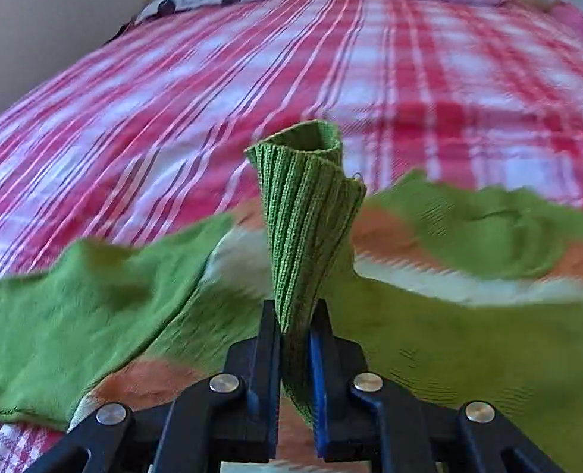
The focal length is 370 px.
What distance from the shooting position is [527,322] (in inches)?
6.31

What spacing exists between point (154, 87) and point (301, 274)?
0.530m

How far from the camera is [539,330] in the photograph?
0.155 m

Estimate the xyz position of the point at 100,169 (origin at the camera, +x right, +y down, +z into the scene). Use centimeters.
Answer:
(-20.3, -7.0, 34.7)

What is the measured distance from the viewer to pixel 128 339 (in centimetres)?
18.2

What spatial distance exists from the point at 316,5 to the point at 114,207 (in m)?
0.871

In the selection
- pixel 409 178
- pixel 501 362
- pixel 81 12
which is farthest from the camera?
pixel 81 12

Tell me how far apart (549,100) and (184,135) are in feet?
1.486

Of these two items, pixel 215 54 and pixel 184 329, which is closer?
pixel 184 329

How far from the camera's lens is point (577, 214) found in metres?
0.209

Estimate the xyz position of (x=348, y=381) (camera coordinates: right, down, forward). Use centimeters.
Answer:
(1.4, 3.4, 8.1)

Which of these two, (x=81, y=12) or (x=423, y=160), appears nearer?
(x=423, y=160)

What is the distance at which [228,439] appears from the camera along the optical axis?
0.210 feet

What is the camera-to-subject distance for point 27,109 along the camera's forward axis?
1.990ft

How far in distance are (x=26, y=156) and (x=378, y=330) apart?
515 mm

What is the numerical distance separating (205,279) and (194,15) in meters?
1.181

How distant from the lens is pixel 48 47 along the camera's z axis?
4.697 feet

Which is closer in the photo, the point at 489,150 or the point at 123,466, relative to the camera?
the point at 123,466

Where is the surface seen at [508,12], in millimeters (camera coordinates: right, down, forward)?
(653, -659, 797)

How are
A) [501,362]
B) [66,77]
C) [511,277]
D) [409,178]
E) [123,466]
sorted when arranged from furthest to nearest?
[66,77]
[409,178]
[511,277]
[501,362]
[123,466]

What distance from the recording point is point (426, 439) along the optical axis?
2.33 inches

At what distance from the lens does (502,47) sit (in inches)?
20.63

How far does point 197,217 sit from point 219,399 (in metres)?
0.212
